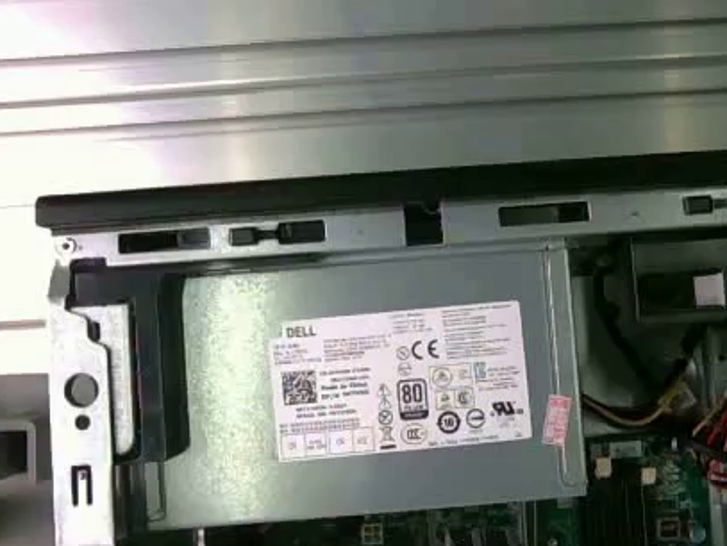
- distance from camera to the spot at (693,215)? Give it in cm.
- 20.3 centimeters.
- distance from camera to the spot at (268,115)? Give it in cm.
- 38.6 centimeters.
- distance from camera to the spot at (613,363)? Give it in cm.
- 35.4 centimeters.
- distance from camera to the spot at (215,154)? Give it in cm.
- 38.7 centimeters.
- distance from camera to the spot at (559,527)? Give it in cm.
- 34.1 centimeters.
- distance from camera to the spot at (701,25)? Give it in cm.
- 37.2 centimeters.
